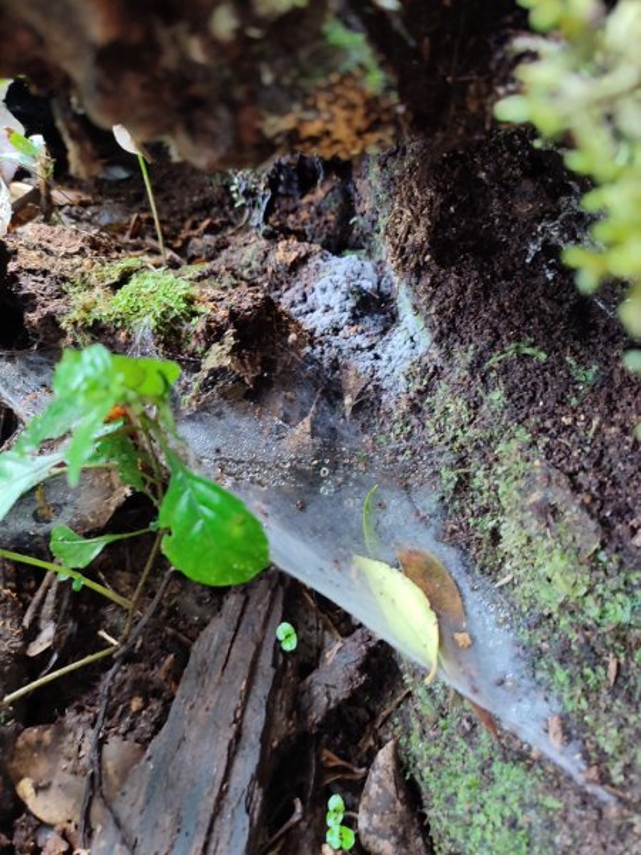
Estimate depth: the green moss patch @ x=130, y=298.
0.415 metres
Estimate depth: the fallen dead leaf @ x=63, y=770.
0.425 metres
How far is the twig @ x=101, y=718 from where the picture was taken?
0.425 metres
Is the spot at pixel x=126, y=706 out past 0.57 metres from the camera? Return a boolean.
False
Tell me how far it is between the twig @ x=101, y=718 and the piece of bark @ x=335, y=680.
0.099 metres
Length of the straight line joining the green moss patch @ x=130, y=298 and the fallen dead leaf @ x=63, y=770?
0.196 metres
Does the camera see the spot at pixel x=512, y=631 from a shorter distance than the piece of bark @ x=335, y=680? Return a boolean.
True
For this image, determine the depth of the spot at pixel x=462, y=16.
0.299 metres
